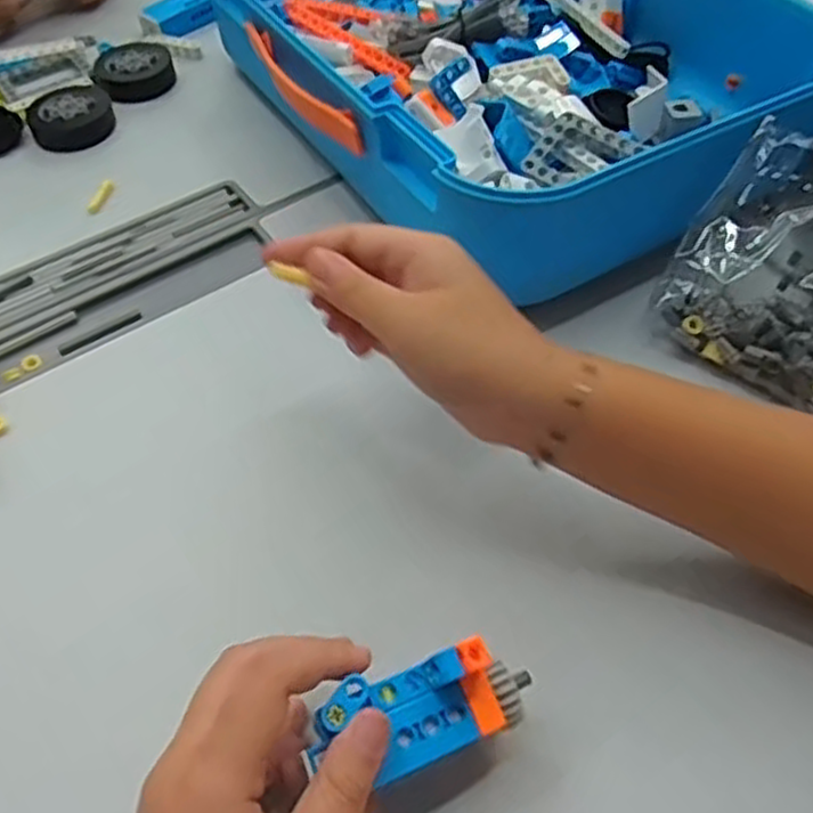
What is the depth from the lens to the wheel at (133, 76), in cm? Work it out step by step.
Opposite edges: (90, 74), (176, 74)
Actual size across the line of sight ~ 6.7 cm
Size in pixels = 176 - 90 = 86 px
Focal length ~ 840 px
Depth = focal length * actual size / size in pixels = 840 * 6.7 / 86 = 65.4 cm
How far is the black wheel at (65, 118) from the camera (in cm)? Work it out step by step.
Opposite edges: (25, 118), (115, 118)
Actual size across the line of sight ~ 6.7 cm
Size in pixels = 115 - 25 = 90 px
Depth = focal length * actual size / size in pixels = 840 * 6.7 / 90 = 62.5 cm
